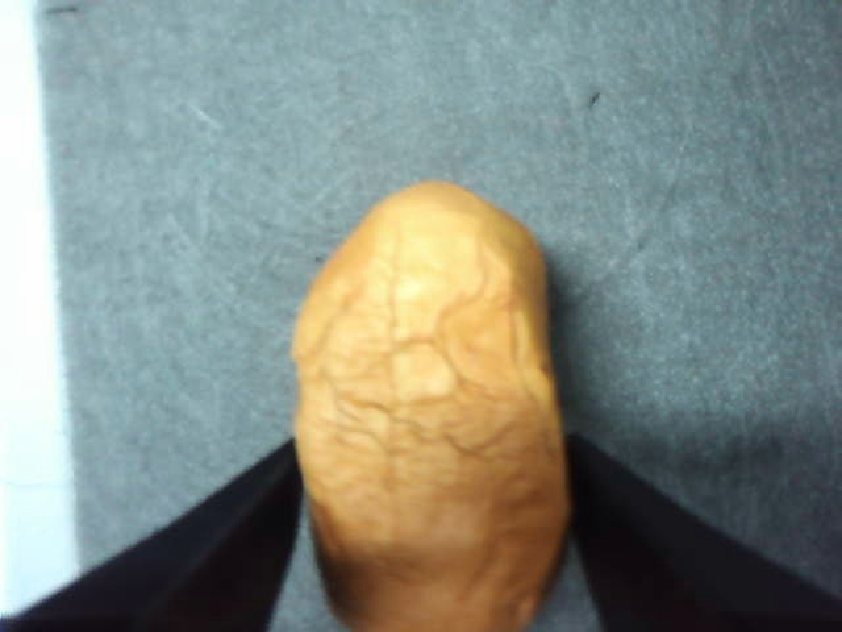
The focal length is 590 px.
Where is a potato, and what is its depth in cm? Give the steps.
Location: (428, 420)
Edges: (295, 425), (557, 397)
Apparent span = sqrt((557 - 295)**2 + (425 - 397)**2) = 263 px
Actual span ~ 4.4 cm
Depth = focal length * actual span / apparent span = 590 * 4.4 / 263 = 9.9 cm
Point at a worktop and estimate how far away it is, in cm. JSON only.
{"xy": [686, 198], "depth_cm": 14.8}
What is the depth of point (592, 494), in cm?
10.1
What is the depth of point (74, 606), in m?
0.07
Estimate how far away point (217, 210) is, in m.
0.15
